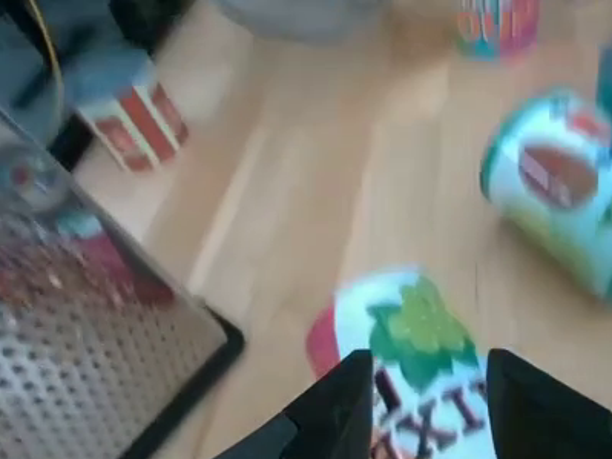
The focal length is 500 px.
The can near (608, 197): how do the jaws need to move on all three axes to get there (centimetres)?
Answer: The can near (608, 197) is 8 centimeters to the right, 2 centimeters up and 10 centimeters forward.
